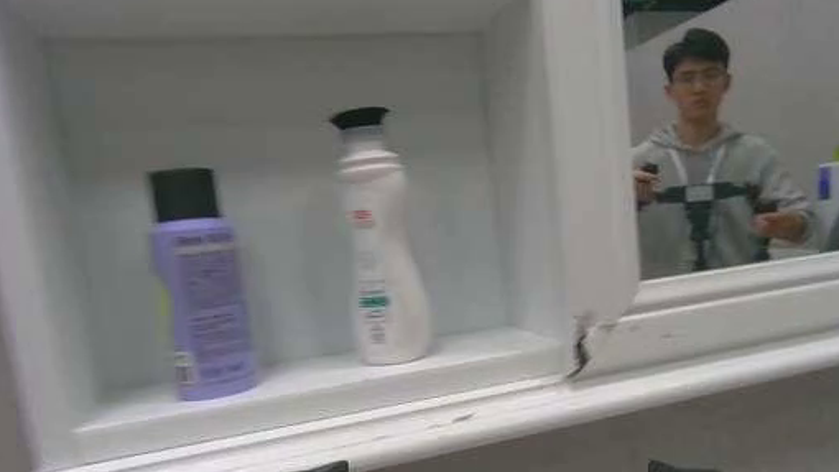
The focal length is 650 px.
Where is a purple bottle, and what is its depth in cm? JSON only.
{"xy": [194, 254], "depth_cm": 33.4}
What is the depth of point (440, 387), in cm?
36.5
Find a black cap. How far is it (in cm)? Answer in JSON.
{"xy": [185, 191], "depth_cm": 33.6}
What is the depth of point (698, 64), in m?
0.439
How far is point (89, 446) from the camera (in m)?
0.312
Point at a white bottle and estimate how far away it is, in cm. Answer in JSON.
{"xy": [392, 311], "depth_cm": 37.8}
